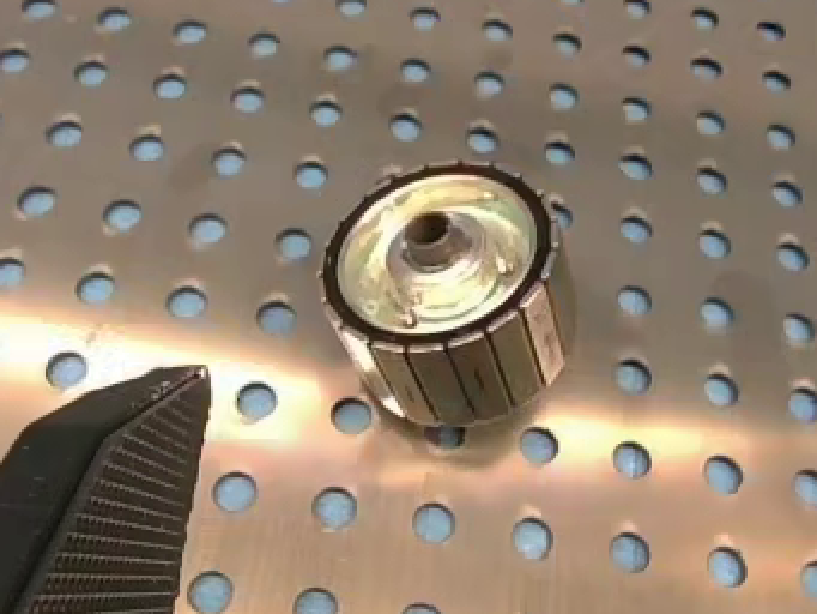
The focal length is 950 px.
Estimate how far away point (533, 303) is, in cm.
14.4
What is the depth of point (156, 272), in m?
0.18
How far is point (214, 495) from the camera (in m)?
0.16
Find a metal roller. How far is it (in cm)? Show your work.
Location: (449, 308)
Edge pixels: (424, 169), (471, 424)
Size in the image = √((471 − 424)² + (424 − 169)²) = 259 px
True size ≈ 4.3 cm
Depth = focal length × true size ÷ size in the image = 950 × 4.3 ÷ 259 = 15.8 cm
